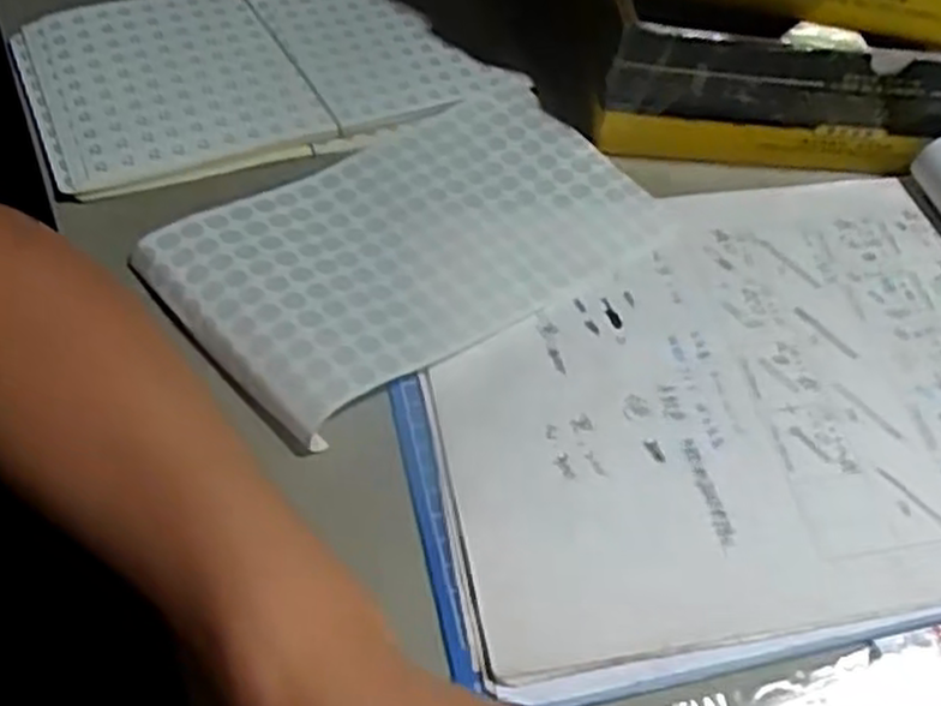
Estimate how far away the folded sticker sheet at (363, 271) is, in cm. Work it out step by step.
Endpoints: (211, 357), (576, 133)
True span ≈ 19.2 cm
Span in the image = √((576 − 211)² + (357 − 133)²) = 428 px
Focal length ≈ 930 px
Depth = focal length × true span / span in the image = 930 × 19.2 / 428 = 41.7 cm
